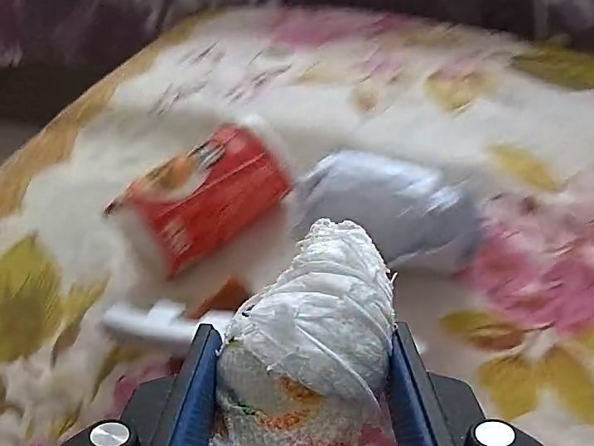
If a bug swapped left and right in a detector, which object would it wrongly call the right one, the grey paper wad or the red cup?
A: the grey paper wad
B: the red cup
B
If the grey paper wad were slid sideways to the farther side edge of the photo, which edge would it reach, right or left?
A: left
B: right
A
